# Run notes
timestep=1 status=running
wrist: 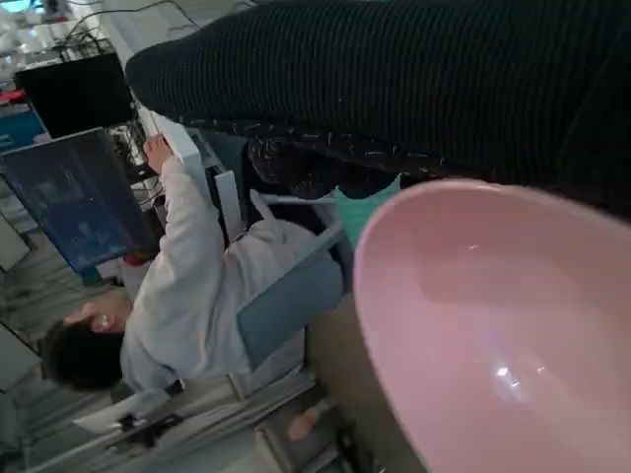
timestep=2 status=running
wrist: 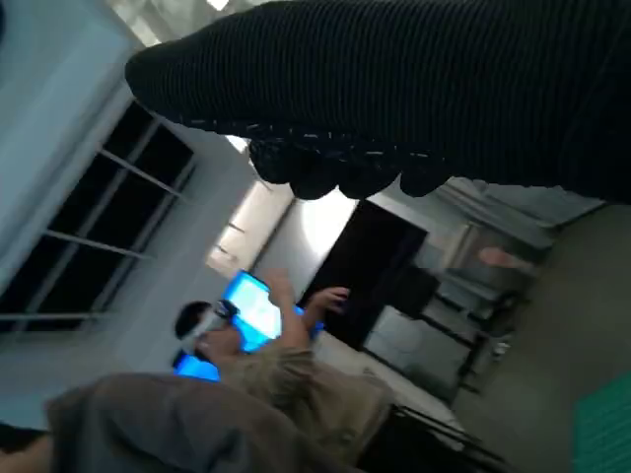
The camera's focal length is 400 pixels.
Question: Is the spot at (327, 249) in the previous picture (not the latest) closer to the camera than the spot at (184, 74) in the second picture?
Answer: no

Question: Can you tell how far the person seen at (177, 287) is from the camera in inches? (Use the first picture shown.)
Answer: 36.4 in

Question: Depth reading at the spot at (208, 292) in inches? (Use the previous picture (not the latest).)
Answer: 37.7 in

